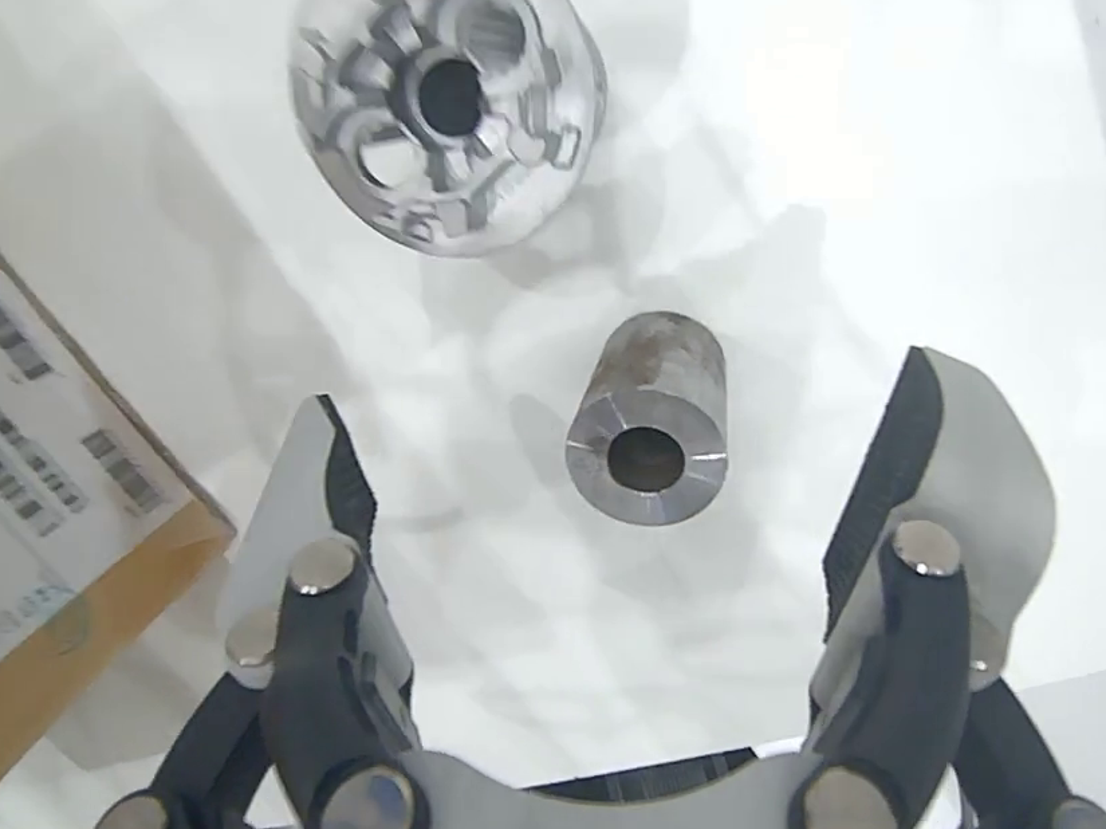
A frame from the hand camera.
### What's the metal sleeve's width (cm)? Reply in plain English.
Edge to edge, the metal sleeve spans 3.5 centimetres.

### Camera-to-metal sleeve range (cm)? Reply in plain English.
The metal sleeve has a depth from the camera of 14.4 centimetres.

